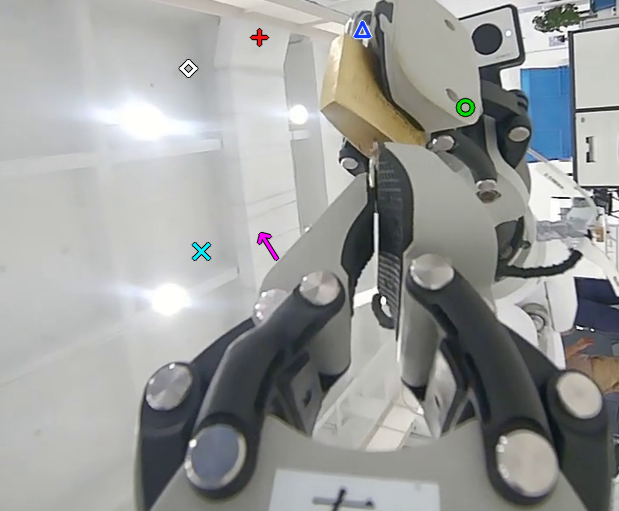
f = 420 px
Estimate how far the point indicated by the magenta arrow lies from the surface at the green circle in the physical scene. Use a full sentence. Taking depth into account, the surface at the green circle and the point indicated by the magenta arrow are 5.53 m apart.
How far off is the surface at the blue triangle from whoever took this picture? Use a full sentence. The camera depth at the surface at the blue triangle is 0.13 m.
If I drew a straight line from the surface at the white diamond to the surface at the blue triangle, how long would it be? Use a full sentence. Measured in 3D, the distance from the surface at the white diamond to the surface at the blue triangle is 5.42 m.
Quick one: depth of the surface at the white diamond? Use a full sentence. The z-distance from the camera to the surface at the white diamond is 4.87 m.
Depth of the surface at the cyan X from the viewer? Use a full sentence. The surface at the cyan X appears at a camera distance of 5.45 m.
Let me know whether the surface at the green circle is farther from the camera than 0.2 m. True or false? False.
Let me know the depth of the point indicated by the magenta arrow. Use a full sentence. The camera depth at the point indicated by the magenta arrow is 5.63 m.
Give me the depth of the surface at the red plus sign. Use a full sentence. The camera's distance to the surface at the red plus sign comes out to 4.87 m.
